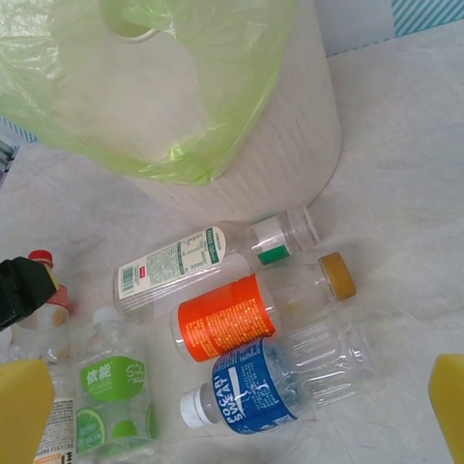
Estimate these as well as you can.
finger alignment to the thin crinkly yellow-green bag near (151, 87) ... 50 millimetres to the left, 51 millimetres up
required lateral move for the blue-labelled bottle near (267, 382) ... Right
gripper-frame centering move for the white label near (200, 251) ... 33 millimetres to the left, 98 millimetres down
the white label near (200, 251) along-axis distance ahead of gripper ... 239 millimetres
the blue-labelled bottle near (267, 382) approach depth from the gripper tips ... 131 millimetres
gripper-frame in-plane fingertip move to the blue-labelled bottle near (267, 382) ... 22 millimetres to the right, 145 millimetres down
